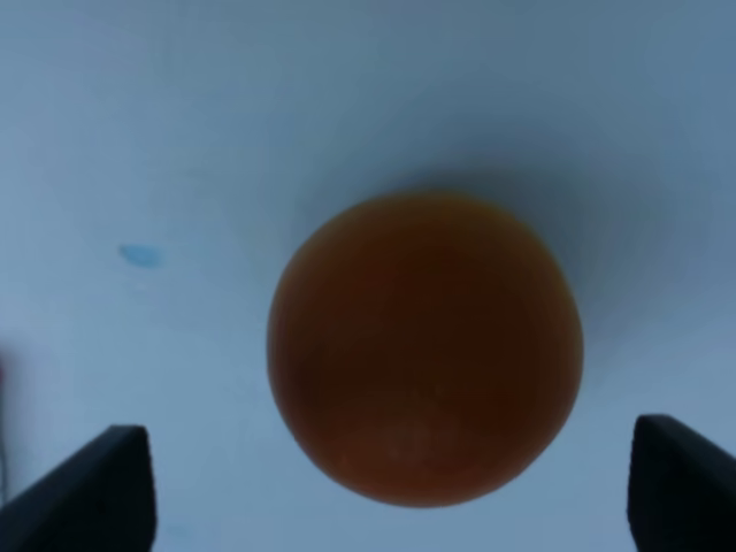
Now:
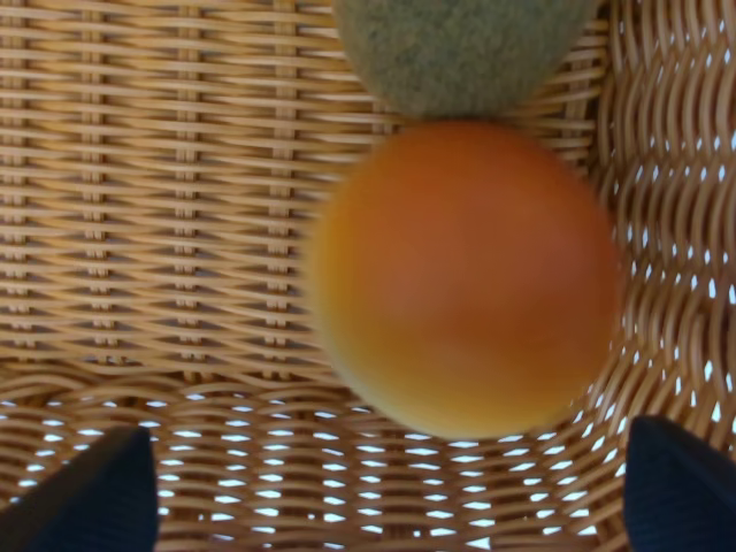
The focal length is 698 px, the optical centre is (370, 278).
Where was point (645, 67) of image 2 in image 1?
out of view
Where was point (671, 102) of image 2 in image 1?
out of view
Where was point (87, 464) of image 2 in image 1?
on the gripper
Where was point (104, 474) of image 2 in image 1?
on the gripper
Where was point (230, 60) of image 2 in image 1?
out of view
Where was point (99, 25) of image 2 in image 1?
out of view
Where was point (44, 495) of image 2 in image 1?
on the gripper
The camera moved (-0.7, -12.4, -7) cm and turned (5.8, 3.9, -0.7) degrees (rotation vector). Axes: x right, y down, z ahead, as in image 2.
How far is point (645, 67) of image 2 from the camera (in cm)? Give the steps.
Same point in image 1: out of view, so can't triangulate
Depth ≈ 16.9 cm
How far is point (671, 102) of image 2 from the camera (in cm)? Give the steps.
Same point in image 1: out of view, so can't triangulate
Depth ≈ 16.2 cm
